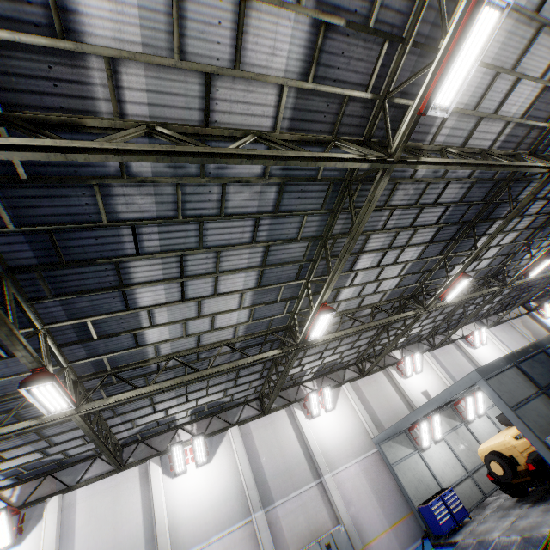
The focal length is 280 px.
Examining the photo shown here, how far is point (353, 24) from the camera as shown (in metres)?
4.75

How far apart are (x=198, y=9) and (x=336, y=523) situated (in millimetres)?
18912

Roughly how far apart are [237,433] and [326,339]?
806 cm

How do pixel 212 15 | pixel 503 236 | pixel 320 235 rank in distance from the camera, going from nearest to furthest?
pixel 212 15
pixel 320 235
pixel 503 236

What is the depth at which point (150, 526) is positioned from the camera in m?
12.0

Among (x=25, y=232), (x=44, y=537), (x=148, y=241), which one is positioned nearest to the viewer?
(x=25, y=232)

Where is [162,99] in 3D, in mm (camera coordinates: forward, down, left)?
(4488, -2868, 1830)

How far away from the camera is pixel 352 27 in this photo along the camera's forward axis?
4.78 m

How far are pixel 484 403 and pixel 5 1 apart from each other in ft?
77.9

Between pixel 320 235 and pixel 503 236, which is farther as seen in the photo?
pixel 503 236

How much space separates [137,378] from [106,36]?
31.9 feet

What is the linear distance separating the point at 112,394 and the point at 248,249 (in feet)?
25.6

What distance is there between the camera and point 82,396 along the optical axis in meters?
8.96

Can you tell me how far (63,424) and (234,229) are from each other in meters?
10.2

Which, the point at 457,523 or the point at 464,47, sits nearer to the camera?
the point at 464,47

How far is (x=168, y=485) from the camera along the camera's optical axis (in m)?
13.1

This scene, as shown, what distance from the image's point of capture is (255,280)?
8.77 m

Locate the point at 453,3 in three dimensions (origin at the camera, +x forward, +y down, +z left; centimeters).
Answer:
(521, -515, -338)

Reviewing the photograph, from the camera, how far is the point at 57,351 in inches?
287

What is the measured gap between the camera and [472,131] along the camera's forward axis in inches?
307

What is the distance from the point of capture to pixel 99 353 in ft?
27.2

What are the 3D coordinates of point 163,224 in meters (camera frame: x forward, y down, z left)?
(6.10, -1.11, 2.47)

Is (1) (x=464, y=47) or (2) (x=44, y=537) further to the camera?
(2) (x=44, y=537)
